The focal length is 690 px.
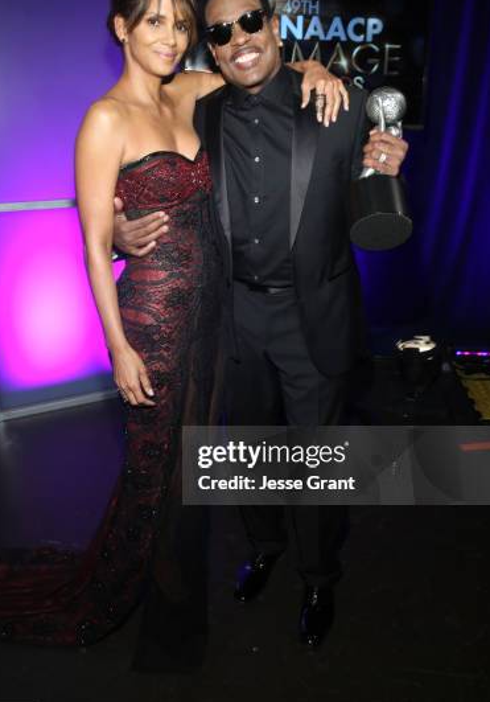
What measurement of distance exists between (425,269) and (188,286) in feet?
11.6

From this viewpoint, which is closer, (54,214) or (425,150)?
(54,214)

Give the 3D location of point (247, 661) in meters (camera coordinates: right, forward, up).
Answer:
(0.01, 2.09, -0.93)

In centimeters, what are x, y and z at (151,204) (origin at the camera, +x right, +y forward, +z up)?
(-26, 187, 40)

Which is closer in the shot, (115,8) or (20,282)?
(115,8)

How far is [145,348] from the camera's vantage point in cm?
197

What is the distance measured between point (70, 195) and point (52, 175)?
140mm

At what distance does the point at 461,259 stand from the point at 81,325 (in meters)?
2.84

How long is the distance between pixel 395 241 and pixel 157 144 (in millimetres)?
719

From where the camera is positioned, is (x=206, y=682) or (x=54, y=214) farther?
(x=54, y=214)

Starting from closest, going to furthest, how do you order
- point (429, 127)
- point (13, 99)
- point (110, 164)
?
point (110, 164) → point (13, 99) → point (429, 127)

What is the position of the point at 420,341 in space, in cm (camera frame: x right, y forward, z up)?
(80, 317, 4)

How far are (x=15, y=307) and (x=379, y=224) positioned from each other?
252 centimetres

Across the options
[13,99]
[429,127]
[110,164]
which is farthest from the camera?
[429,127]

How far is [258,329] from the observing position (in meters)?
2.02

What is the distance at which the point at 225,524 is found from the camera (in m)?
2.76

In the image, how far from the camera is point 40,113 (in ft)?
11.2

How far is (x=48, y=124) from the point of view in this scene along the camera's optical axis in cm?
345

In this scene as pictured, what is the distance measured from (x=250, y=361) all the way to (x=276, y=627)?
0.86 meters

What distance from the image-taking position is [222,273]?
2052 millimetres

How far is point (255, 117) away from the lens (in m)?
1.86

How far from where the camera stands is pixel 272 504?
2357mm

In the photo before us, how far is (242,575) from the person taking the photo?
2.38m
